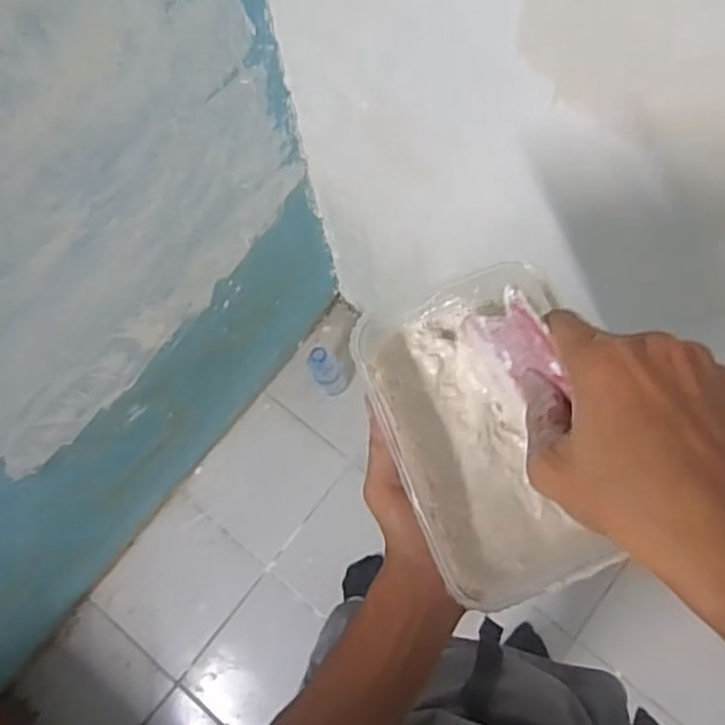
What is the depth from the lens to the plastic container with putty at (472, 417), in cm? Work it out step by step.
Edge pixels: (445, 286), (559, 588)
Actual size parallel to the image plane ≈ 18.5 cm
Size in pixels = √((559 − 445)² + (588 − 286)²) = 323 px
Focal length ≈ 660 px
Depth = focal length × actual size ÷ size in pixels = 660 × 18.5 ÷ 323 = 37.8 cm
